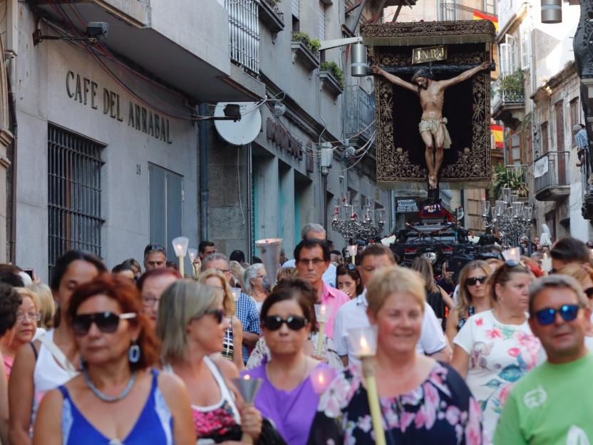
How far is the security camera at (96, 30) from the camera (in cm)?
1411.7
